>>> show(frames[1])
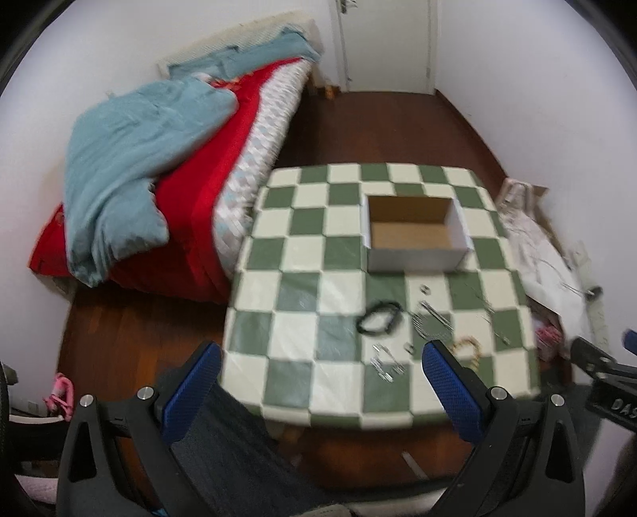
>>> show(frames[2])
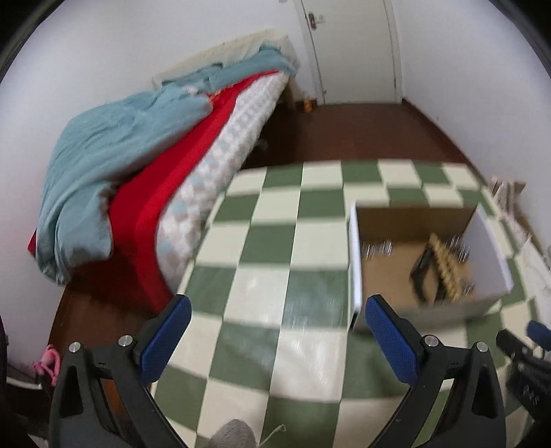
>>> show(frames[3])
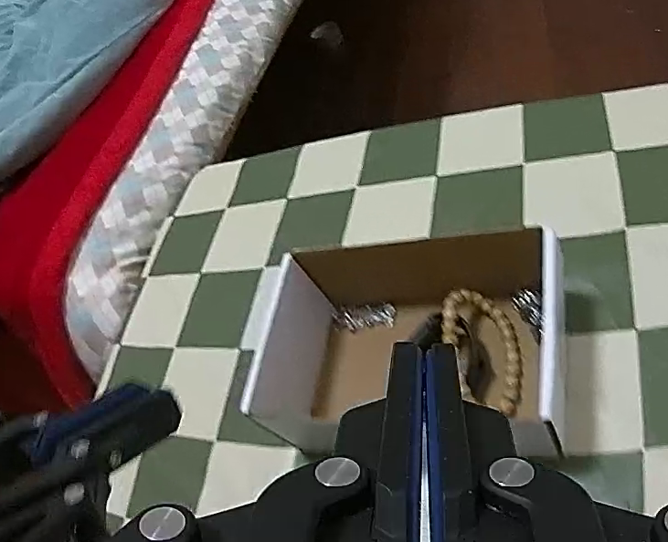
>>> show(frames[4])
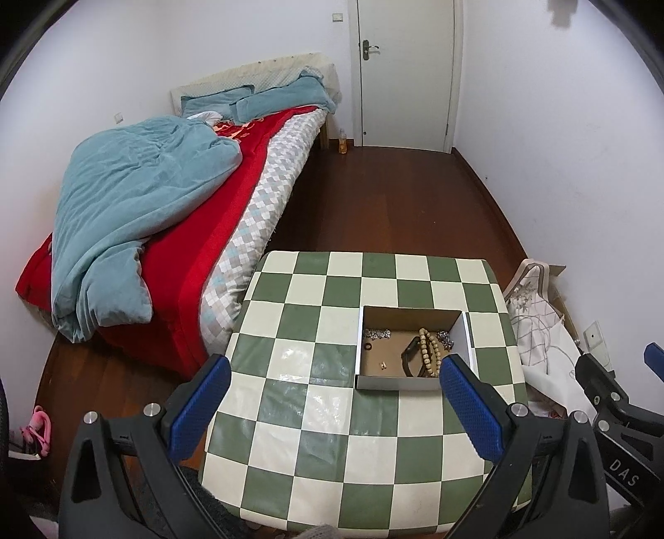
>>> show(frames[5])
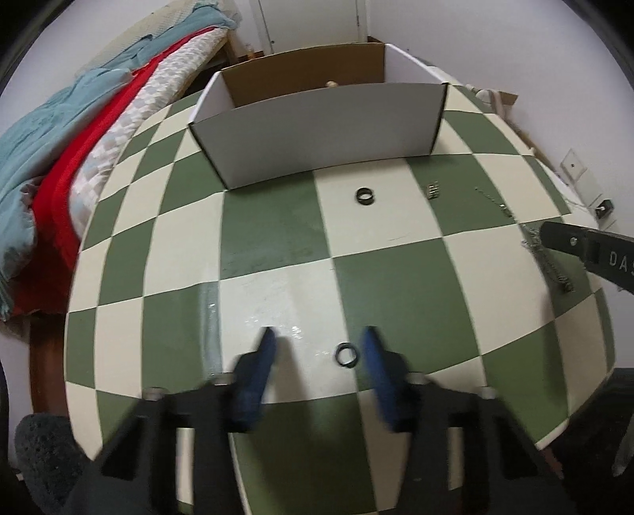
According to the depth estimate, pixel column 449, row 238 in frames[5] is 14.6 cm from the camera.
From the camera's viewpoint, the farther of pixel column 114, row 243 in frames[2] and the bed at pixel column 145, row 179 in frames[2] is the bed at pixel column 145, row 179 in frames[2].
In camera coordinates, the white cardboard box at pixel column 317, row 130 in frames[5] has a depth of 14.8 cm.
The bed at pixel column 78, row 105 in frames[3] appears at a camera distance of 79.2 cm.
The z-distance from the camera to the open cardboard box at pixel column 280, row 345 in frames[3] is 37.1 cm.
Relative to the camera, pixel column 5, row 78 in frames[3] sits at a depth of 81.1 cm.
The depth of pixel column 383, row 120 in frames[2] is 144.9 cm.
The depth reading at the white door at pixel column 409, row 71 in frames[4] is 150.6 cm.
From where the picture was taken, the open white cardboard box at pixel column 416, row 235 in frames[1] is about 45.3 cm away.
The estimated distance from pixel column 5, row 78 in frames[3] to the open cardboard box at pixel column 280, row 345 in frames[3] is 78.4 cm.
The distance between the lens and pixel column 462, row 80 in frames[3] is 125.4 cm.
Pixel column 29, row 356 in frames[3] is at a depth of 65.7 cm.
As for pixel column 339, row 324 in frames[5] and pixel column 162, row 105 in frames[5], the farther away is pixel column 162, row 105 in frames[5].
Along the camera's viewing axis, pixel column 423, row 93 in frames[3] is 128.6 cm out.
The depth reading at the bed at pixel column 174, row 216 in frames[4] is 61.0 cm.
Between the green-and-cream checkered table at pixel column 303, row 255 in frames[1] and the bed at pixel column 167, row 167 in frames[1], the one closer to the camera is the green-and-cream checkered table.
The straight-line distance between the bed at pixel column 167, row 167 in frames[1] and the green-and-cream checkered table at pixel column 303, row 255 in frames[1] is 52.7 cm.
